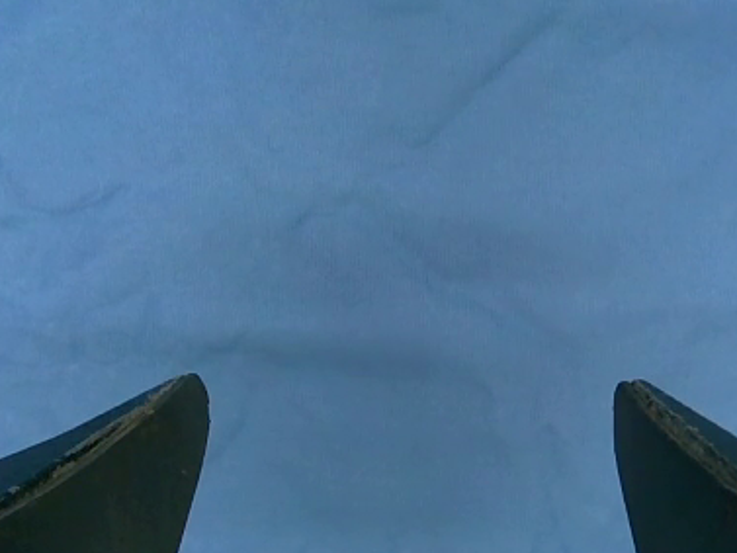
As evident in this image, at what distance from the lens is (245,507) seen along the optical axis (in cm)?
28.5

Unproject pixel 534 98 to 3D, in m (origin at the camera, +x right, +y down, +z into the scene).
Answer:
(0.060, -0.064, 0.273)

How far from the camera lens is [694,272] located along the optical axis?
0.287m

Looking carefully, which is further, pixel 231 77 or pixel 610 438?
pixel 610 438

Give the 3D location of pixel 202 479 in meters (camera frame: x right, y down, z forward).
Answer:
(-0.060, 0.074, 0.282)

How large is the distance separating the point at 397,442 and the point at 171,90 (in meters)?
0.147

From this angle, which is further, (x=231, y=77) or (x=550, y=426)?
(x=550, y=426)

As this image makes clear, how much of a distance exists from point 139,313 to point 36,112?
0.073 meters

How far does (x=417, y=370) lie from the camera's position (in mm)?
283

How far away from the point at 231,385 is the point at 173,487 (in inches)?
5.76

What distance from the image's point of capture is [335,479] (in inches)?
11.25

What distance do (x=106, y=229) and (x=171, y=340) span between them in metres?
0.043

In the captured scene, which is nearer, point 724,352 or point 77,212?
point 77,212

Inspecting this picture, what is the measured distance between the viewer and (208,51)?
0.263 metres

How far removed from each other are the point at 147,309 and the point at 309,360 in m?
0.058

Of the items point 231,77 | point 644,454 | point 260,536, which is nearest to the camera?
point 644,454

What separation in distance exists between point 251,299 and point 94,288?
2.06 inches

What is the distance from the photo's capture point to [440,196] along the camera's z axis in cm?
27.5

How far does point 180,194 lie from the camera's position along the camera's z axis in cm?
26.8

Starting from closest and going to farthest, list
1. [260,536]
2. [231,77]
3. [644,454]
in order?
[644,454]
[231,77]
[260,536]

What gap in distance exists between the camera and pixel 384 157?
27.2cm

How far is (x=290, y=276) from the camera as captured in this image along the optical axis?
275 mm

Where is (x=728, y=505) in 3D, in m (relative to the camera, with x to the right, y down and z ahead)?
(0.043, 0.027, 0.087)
